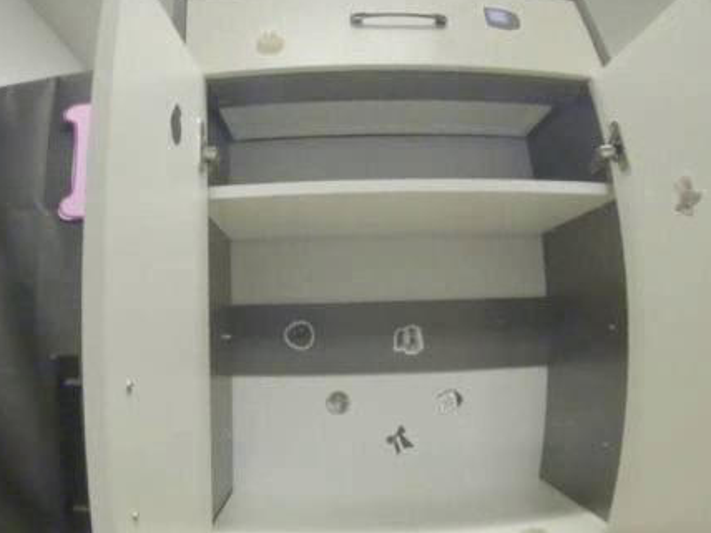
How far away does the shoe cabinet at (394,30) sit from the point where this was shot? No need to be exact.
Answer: 642 millimeters.
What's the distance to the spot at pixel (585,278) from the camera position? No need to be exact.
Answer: 745 millimeters.
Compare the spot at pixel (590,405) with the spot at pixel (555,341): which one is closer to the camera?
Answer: The spot at pixel (590,405).
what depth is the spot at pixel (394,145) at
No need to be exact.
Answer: 877 millimeters.
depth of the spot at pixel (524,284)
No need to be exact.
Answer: 905 millimeters.
